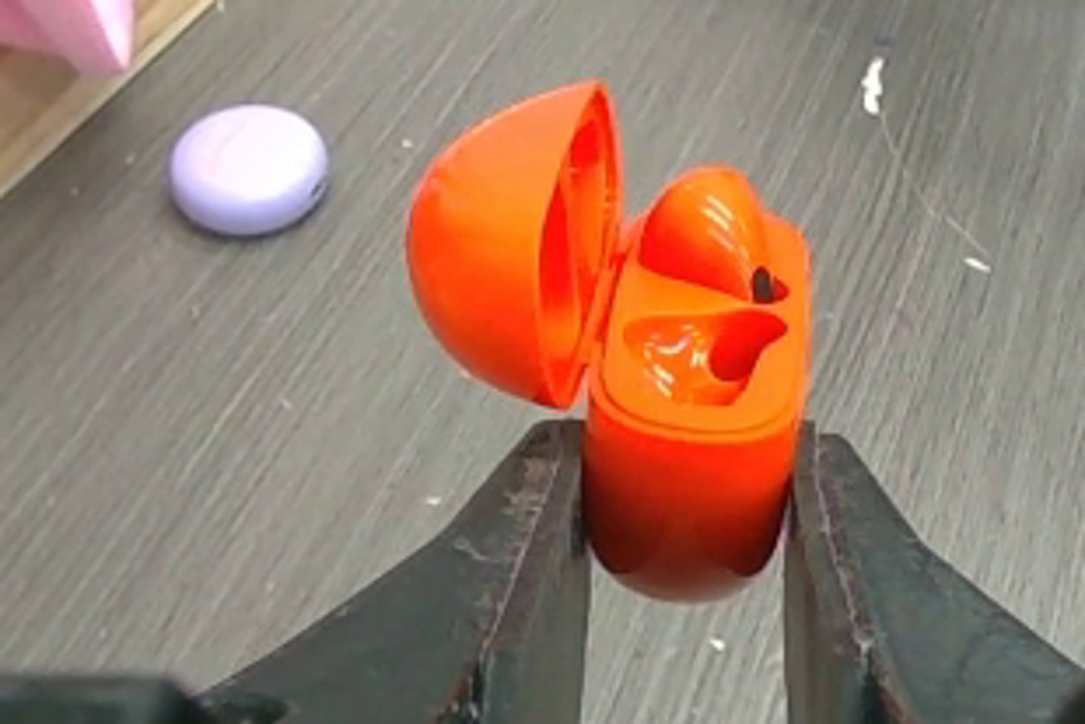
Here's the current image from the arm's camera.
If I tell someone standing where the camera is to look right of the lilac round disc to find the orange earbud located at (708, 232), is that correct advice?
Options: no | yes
yes
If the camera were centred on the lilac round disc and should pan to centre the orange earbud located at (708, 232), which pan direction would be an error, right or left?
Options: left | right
left
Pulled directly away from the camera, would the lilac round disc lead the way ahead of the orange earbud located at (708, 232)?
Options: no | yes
yes
